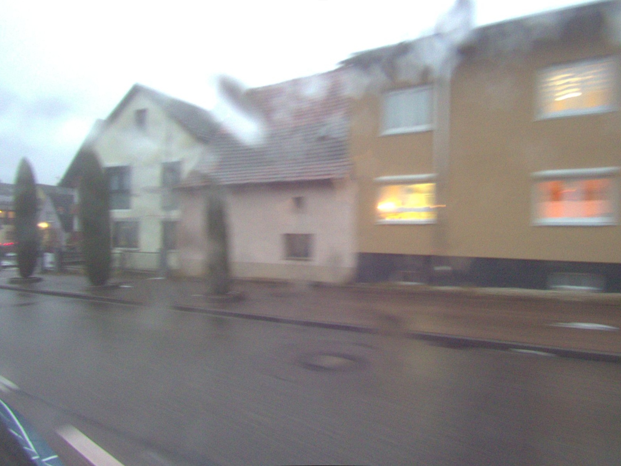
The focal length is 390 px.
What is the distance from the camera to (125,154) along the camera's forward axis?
63.5ft

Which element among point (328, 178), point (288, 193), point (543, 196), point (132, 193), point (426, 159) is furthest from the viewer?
point (132, 193)

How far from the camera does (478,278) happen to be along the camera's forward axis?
32.0ft

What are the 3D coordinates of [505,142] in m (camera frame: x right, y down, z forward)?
(4.85, -2.19, 9.44)

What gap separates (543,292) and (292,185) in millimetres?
7642

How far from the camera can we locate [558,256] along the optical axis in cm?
891

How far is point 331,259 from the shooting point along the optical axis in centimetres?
1187

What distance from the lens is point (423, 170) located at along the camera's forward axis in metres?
10.4

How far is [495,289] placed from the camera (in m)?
9.27

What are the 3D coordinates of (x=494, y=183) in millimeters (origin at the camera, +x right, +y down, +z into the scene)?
(4658, -1208, 9612)

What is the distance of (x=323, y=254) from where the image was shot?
474 inches

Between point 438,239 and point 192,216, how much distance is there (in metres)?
9.23

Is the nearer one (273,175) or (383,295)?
(383,295)

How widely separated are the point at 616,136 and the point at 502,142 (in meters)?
2.31

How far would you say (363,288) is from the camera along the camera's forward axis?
10.7 metres

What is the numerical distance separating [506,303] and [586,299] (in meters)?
1.60

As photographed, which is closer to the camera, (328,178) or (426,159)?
(426,159)

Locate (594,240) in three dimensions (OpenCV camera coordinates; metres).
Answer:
(6.48, 0.18, 8.59)

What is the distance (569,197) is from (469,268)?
2807 mm

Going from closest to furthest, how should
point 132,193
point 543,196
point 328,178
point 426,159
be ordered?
point 543,196, point 426,159, point 328,178, point 132,193

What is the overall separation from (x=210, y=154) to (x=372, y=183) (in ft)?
25.7

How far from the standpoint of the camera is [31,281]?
14.6 m

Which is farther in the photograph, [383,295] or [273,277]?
[273,277]
